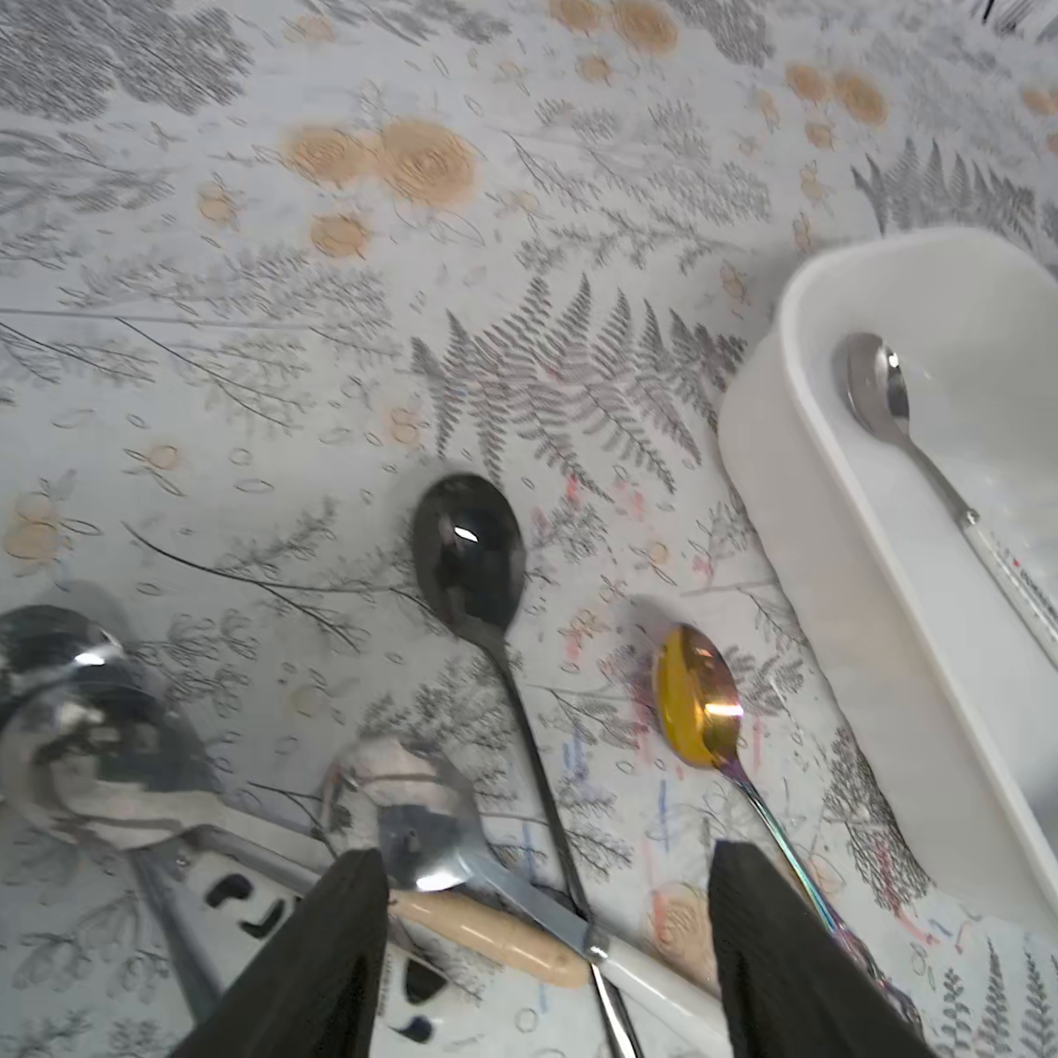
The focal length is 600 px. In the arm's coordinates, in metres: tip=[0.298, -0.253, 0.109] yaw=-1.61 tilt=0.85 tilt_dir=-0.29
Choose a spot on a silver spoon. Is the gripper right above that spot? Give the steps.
Silver spoon: pixel (878, 402)
Where the gripper would land: (450, 815)
Error right in the picture: about 0.185 m
Error up in the picture: about 0.159 m
Picture right, in the arm's axes = (cos(yaw), sin(yaw)) = (cos(-1.61), sin(-1.61)) = (-0.039, -0.999)
Picture up, in the arm's axes = (-sin(yaw), cos(yaw)) = (0.999, -0.039)
Move = error right * picture right + error up * picture up = 0.185 * (-0.039, -0.999) + 0.159 * (0.999, -0.039) = (0.152, -0.191) m
Target = tip + move = (0.298, -0.253) + (0.152, -0.191) = (0.450, -0.444) m
Length of the move = sqrt(0.152^2 + (-0.191)^2) = 0.244 m
Lined up (within 0.02 m)? 0.244 >= 0.02, so no
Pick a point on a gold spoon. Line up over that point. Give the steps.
Gold spoon: pixel (702, 714)
Where the gripper would land: (450, 815)
Error right in the picture: about 0.081 m
Error up in the picture: about 0.029 m
Picture right, in the arm's axes = (cos(yaw), sin(yaw)) = (cos(-1.61), sin(-1.61)) = (-0.039, -0.999)
Picture up, in the arm's axes = (-sin(yaw), cos(yaw)) = (0.999, -0.039)
Move = error right * picture right + error up * picture up = 0.081 * (-0.039, -0.999) + 0.029 * (0.999, -0.039) = (0.026, -0.082) m
Target = tip + move = (0.298, -0.253) + (0.026, -0.082) = (0.324, -0.335) m
Length of the move = sqrt(0.026^2 + (-0.082)^2) = 0.086 m
Lined up already (within 0.02 m)? 0.086 >= 0.02, so no
